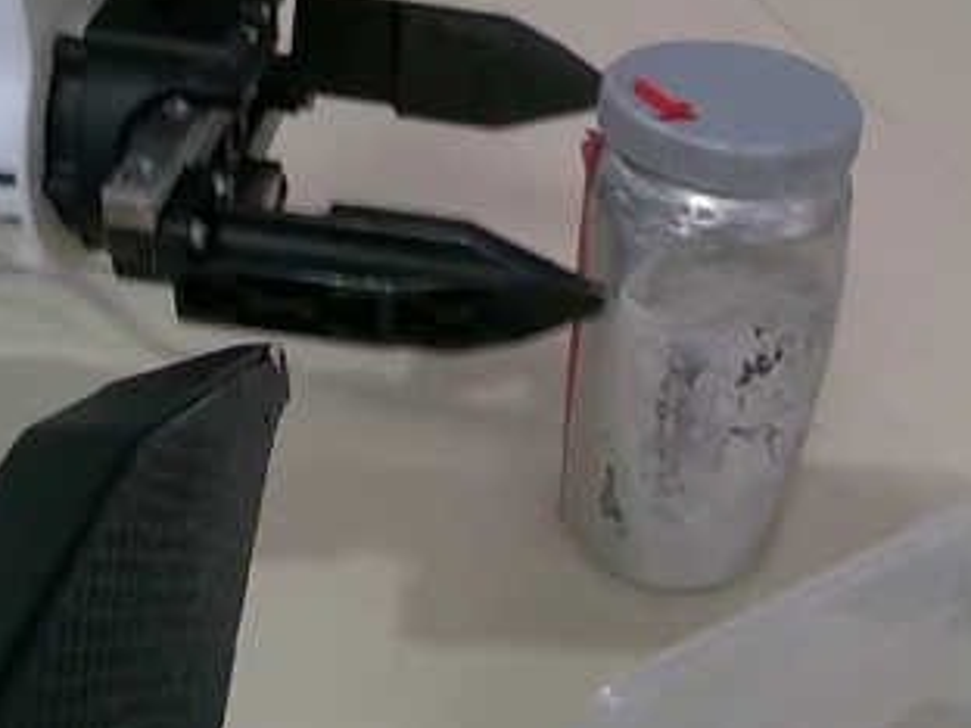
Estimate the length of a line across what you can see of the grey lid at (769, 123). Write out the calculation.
Physical size ≈ 4.9 cm
Endpoints: (602, 100), (861, 137)
Apparent size = √((861 − 602)² + (137 − 100)²) = 262 px
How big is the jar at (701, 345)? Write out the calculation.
Physical size ≈ 11.7 cm
Endpoints: (673, 589), (737, 45)
Apparent size = √((737 − 673)² + (589 − 45)²) = 548 px
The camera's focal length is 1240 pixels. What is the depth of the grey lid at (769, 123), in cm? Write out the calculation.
Distance = focal length × physical size ÷ apparent size = 1240 × 4.9 ÷ 262 = 23.2 cm
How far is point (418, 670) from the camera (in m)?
0.247
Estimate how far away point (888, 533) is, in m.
0.291
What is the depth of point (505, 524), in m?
0.284
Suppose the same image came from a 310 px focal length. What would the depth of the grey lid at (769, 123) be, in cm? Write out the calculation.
Distance = focal length × physical size ÷ apparent size = 310 × 4.9 ÷ 262 = 5.8 cm
